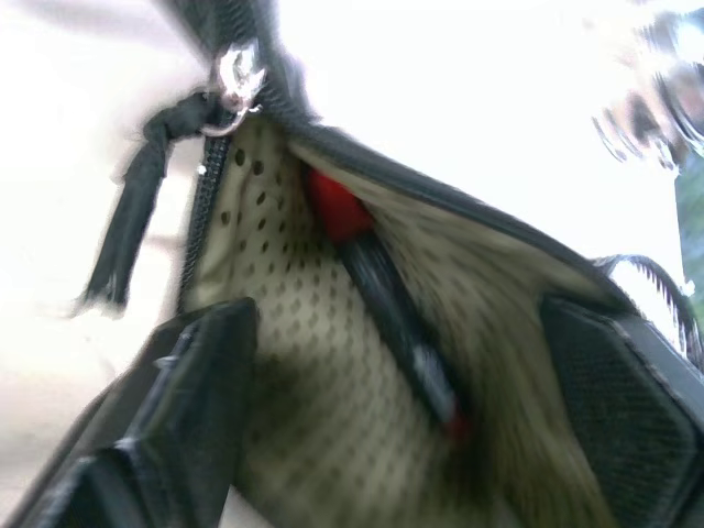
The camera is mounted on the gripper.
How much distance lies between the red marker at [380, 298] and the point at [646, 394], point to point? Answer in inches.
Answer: 3.6 inches
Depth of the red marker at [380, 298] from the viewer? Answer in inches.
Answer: 5.8 inches
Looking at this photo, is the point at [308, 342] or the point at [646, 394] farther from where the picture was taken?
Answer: The point at [308, 342]
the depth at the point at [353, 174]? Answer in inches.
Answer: 3.4 inches
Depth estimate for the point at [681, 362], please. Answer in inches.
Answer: 2.4 inches
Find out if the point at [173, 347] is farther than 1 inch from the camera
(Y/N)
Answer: Y
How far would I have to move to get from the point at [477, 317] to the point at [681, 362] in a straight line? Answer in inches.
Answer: 2.3 inches
